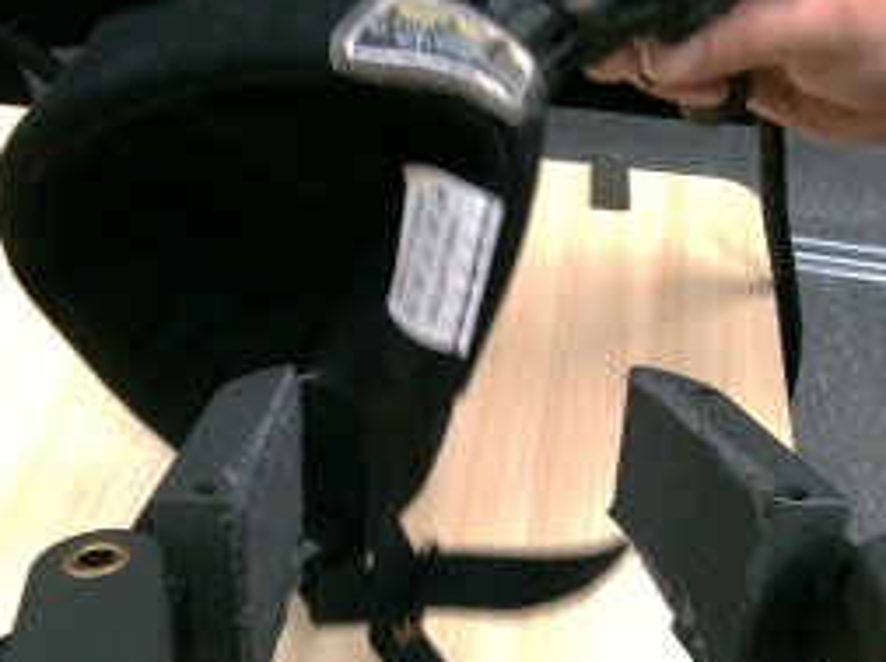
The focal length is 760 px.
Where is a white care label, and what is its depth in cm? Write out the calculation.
Location: (446, 260)
Opposite edges: (423, 344), (456, 179)
Size in pixels = √((456 − 423)² + (344 − 179)²) = 168 px
True size ≈ 4.0 cm
Depth = focal length × true size ÷ size in pixels = 760 × 4.0 ÷ 168 = 18.1 cm
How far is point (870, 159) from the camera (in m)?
1.548
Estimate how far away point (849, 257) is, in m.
1.375
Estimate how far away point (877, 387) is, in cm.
119.6
